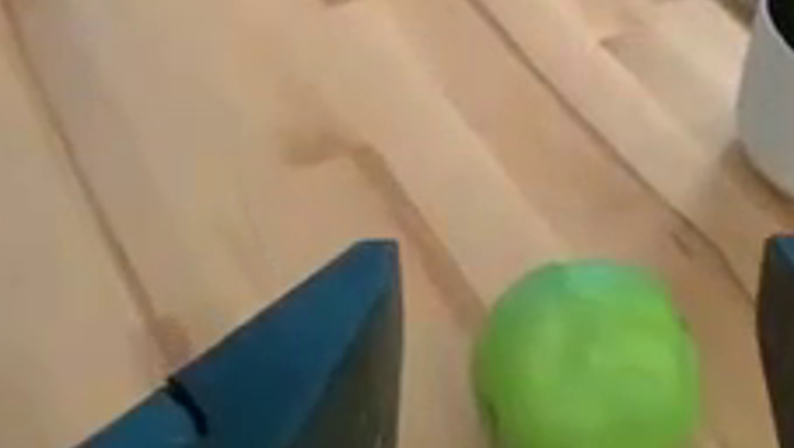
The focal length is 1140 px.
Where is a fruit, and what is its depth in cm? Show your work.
Location: (585, 358)
Opposite edges: (477, 383), (697, 383)
Size in pixels = 697 - 477 = 220 px
True size ~ 7.2 cm
Distance = focal length * true size / size in pixels = 1140 * 7.2 / 220 = 37.3 cm
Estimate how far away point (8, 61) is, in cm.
54.4
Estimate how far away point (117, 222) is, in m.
0.476
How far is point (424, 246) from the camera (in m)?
0.475
